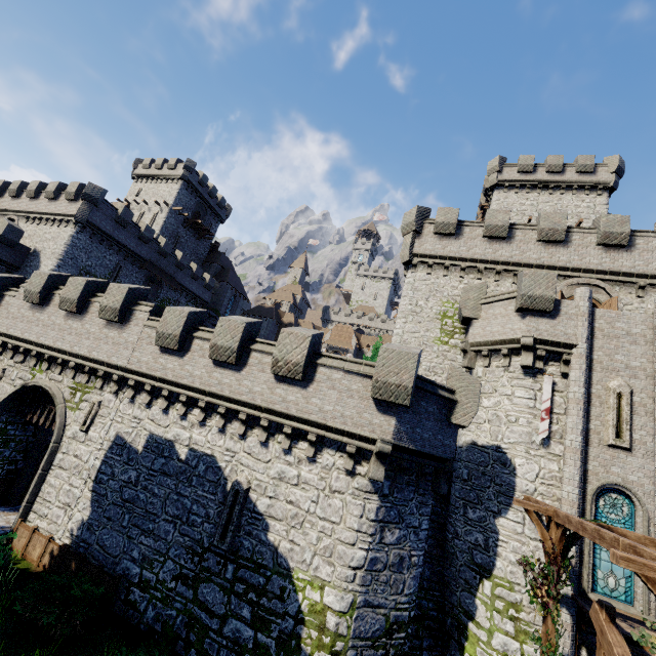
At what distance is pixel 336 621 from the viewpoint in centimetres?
1021

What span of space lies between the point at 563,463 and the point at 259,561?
1221 cm

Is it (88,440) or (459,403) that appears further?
(88,440)

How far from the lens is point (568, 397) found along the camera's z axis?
13.8 metres

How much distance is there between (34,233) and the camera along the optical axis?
3209 centimetres

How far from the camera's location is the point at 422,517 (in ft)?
39.4

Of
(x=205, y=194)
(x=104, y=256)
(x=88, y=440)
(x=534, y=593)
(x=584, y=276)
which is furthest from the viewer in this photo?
(x=205, y=194)

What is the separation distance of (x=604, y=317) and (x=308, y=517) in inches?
599

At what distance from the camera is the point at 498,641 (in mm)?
12102

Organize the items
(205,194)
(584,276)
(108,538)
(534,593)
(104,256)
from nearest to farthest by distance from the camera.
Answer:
(534,593)
(108,538)
(584,276)
(104,256)
(205,194)

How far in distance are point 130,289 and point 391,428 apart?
13.9m

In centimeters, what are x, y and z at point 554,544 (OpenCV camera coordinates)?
(665, 638, 965)

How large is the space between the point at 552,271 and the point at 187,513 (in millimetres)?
22166

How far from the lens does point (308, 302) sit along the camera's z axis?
7625 cm

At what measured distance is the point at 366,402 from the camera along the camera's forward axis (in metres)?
11.8

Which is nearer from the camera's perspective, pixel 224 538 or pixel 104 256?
pixel 224 538

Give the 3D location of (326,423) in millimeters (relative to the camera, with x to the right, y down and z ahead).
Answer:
(-55, 3445, 11789)

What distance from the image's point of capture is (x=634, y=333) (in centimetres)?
1416

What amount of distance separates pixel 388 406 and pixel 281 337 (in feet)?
15.9

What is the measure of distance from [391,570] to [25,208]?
146ft

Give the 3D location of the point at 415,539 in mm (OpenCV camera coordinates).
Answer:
(3139, 7582, 11750)

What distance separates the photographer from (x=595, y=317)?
14.8 meters

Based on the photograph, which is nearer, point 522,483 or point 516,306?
point 522,483
